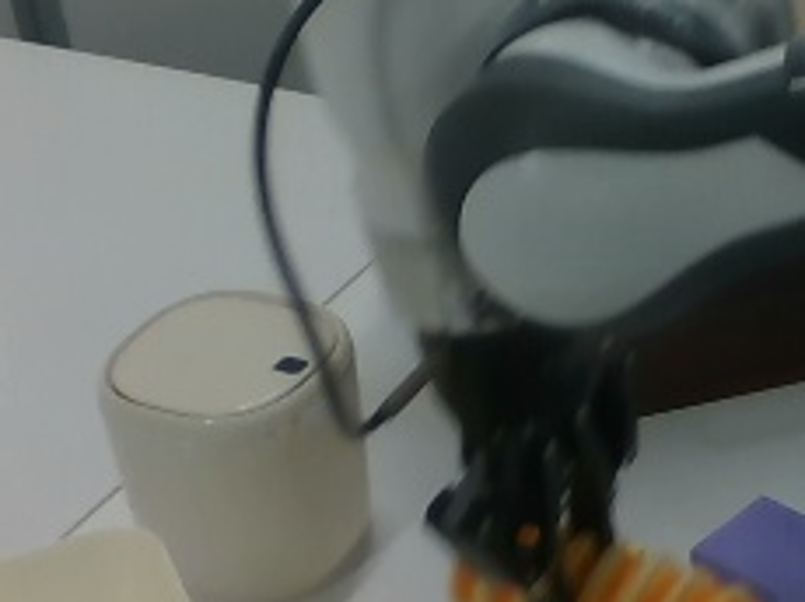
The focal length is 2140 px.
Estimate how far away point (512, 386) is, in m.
0.86
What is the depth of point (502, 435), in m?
0.88
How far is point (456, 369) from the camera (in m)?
0.86
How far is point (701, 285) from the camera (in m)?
0.69
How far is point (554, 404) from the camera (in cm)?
86.7
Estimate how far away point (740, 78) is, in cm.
65.8
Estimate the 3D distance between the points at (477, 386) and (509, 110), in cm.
20.8
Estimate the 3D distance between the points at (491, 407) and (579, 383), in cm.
3.7
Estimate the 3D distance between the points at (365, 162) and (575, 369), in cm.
12.8
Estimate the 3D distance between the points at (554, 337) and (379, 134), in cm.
12.0
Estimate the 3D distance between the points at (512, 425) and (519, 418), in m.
0.005
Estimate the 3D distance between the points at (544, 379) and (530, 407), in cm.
1.4
